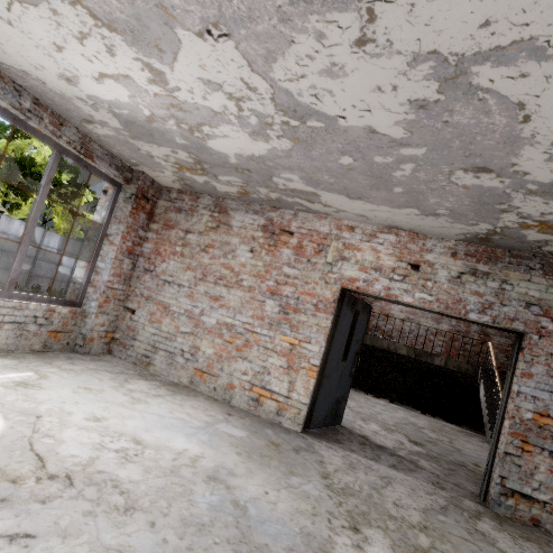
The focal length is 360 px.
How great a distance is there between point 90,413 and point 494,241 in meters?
5.19

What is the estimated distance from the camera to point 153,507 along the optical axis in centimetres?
240

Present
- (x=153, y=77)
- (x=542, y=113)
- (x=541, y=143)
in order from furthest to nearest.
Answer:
(x=153, y=77), (x=541, y=143), (x=542, y=113)

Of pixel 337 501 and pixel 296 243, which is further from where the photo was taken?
pixel 296 243

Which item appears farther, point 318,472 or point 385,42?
point 318,472

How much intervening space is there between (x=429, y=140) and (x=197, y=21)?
196 centimetres

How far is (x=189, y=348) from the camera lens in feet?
19.1

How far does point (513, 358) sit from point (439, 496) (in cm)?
203

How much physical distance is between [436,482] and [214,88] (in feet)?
17.6

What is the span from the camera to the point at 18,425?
9.43 feet

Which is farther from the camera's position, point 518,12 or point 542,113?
point 542,113

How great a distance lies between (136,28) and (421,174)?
274 cm

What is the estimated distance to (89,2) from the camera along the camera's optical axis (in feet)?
7.96

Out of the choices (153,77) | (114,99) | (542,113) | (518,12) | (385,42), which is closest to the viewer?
(518,12)

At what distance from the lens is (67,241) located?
72.4 ft

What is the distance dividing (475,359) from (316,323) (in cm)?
995

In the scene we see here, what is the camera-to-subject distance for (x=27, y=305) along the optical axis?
471 cm

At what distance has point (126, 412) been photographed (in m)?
3.89

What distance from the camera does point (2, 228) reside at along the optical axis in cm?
1806

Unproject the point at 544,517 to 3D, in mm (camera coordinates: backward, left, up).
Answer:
(-4367, -3095, -2803)

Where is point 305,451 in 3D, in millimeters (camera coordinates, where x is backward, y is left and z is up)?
(-4463, -345, -2165)

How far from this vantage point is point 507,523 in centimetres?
423

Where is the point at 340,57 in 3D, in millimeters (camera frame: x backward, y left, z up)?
(-2356, -404, 1413)
